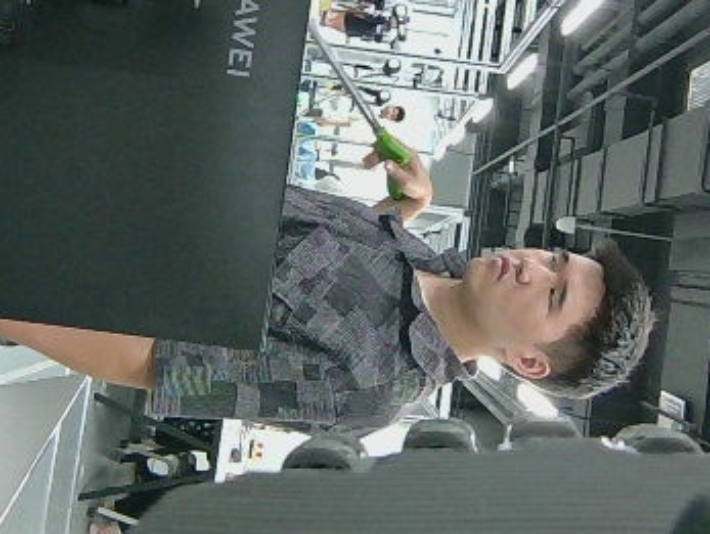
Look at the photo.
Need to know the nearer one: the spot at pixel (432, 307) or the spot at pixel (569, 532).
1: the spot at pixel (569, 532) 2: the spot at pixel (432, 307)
1: the spot at pixel (569, 532)
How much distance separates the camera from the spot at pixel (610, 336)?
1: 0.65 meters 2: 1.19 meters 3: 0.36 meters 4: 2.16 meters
2: 1.19 meters
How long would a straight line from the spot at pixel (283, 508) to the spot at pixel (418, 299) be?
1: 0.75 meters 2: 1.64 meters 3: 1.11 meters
3: 1.11 meters
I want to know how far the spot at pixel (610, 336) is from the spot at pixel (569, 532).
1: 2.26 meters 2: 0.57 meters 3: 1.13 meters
3: 1.13 meters
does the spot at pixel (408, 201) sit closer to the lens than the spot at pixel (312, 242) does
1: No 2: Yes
1: No
